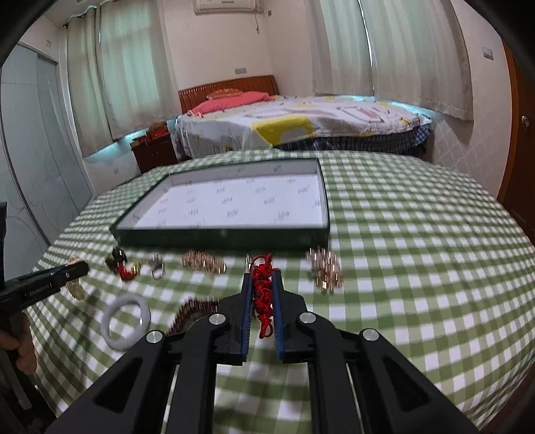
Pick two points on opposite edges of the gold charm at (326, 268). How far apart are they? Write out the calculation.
True size: about 2.5 cm
Edges: (314, 273), (339, 264)
Apparent size = sqrt((339 - 314)^2 + (273 - 264)^2) = 27 px
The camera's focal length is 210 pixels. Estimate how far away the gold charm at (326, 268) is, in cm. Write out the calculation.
Distance from the camera = focal length * true size / apparent size = 210 * 2.5 / 27 = 19.4 cm
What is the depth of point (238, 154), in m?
0.562
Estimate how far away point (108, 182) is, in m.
2.040
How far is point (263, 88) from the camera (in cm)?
238.4
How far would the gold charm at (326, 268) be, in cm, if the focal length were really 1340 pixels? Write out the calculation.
Distance from the camera = focal length * true size / apparent size = 1340 * 2.5 / 27 = 124.1 cm
